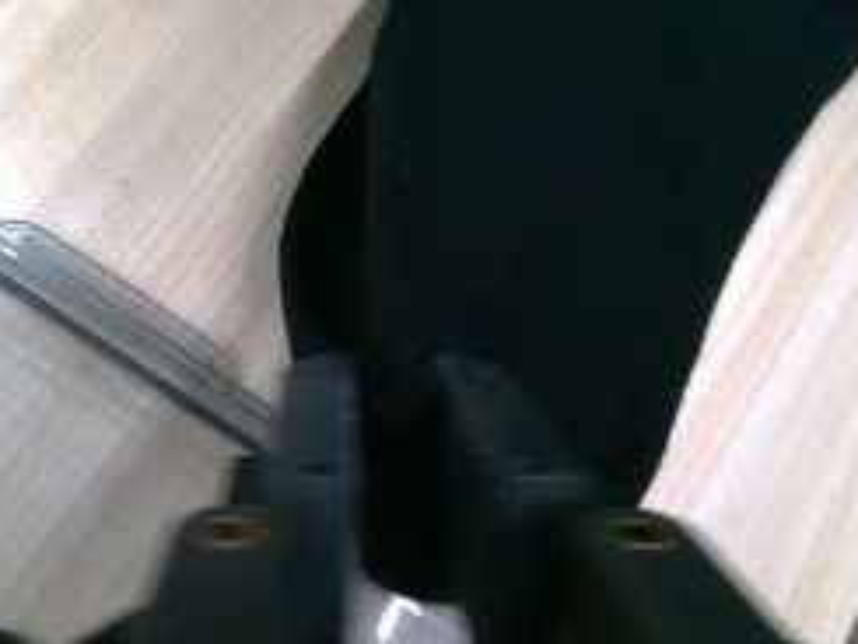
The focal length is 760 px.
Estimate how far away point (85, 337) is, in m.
0.125
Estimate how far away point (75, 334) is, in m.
0.125
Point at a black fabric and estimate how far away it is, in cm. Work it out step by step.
Location: (544, 169)
Edges: (330, 140), (703, 326)
Apparent span = sqrt((703 - 330)^2 + (326 - 140)^2) = 417 px
Actual span: about 7.8 cm
Depth = focal length * actual span / apparent span = 760 * 7.8 / 417 = 14.2 cm
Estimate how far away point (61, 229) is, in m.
0.127
